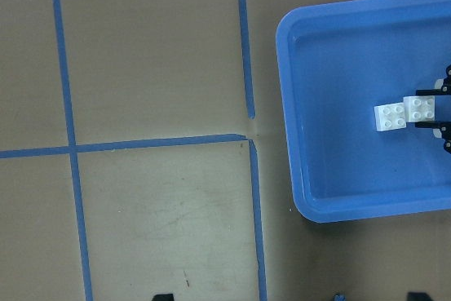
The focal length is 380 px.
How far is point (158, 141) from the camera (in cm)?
50.3
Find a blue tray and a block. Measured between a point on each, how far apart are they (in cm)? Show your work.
Blue tray: at (352, 57), depth ≈ 48.7 cm
Block: at (390, 118), depth ≈ 47.4 cm
Offset across the image ≈ 9.1 cm
Depth offset = 48.7 - 47.4 = 1.3 cm
Distance = √(offset across the image² + depth offset²) = √(9.1² + 1.3²) = 9.2 cm
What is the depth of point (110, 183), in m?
0.509
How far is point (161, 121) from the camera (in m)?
0.501
